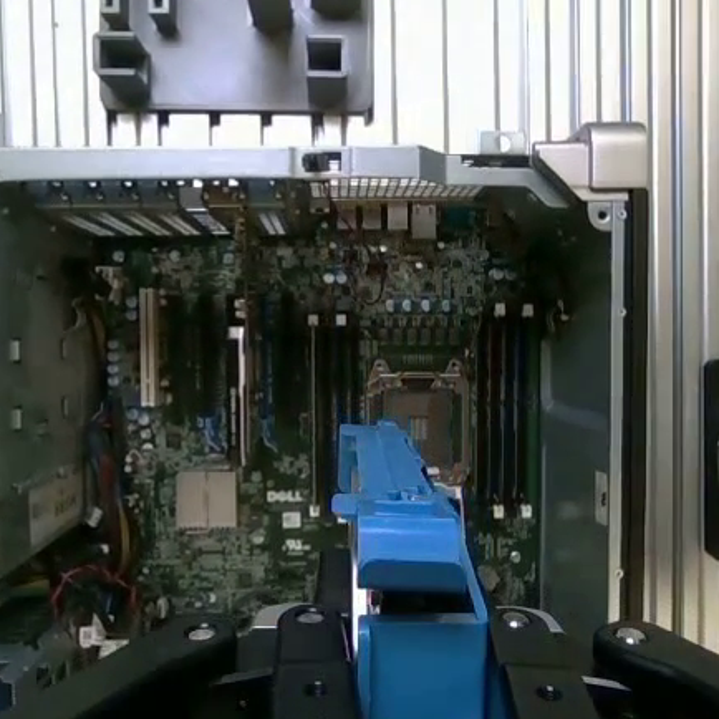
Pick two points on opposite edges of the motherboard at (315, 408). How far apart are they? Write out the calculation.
Actual span ≈ 31.0 cm
Edges: (121, 419), (536, 397)
Apparent span = √((536 − 121)² + (419 − 397)²) = 416 px
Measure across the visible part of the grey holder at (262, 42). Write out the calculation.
Actual span ≈ 19.9 cm
Edges: (95, 42), (371, 42)
Apparent span = 371 − 95 = 276 px
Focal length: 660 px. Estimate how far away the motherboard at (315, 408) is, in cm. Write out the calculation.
Depth = focal length × actual span / apparent span = 660 × 31.0 / 416 = 49.2 cm
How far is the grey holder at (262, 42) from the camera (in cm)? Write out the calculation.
Depth = focal length × actual span / apparent span = 660 × 19.9 / 276 = 47.6 cm
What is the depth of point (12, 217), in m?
0.360
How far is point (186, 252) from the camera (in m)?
0.486
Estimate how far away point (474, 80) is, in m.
0.497
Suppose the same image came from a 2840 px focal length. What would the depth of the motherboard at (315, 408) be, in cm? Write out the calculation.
Depth = focal length × actual span / apparent span = 2840 × 31.0 / 416 = 211.6 cm
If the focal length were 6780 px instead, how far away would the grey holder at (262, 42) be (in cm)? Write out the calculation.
Depth = focal length × actual span / apparent span = 6780 × 19.9 / 276 = 488.8 cm
